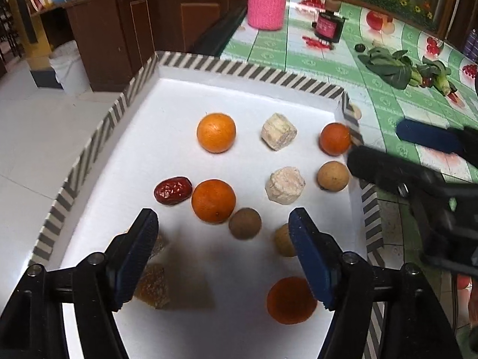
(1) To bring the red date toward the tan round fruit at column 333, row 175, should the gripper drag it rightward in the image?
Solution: yes
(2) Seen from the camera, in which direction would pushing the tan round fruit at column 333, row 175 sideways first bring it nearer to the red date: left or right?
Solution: left
